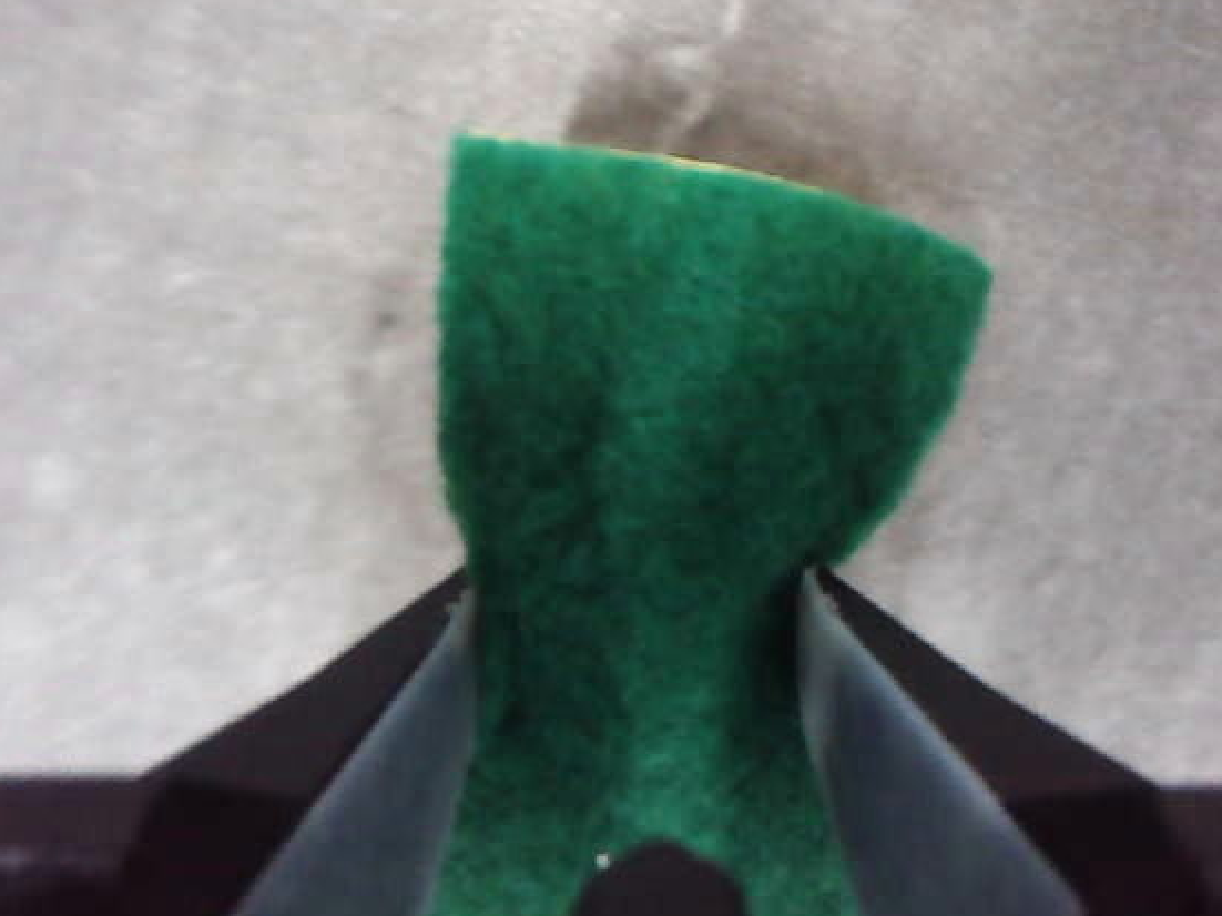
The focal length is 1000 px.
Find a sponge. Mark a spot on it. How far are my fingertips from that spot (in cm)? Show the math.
Where the fingertips would meet: at (644, 589), depth ≈ 13.4 cm
Sponge: at (704, 360), depth ≈ 11.9 cm
Forward = object depth - fingertip depth = 11.9 - 13.4 = -1.5 cm
Right of the fingertips ≈ 0.7 cm
Down from the fingertips ≈ -3.0 cm
Total distance = sqrt(forward^2 + right^2 + down^2) = sqrt((-1.5)^2 + 0.7^2 + (-3.0)^2) = 3.4 cm
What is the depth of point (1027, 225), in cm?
14.2
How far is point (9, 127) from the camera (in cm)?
14.8
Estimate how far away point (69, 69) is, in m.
0.147
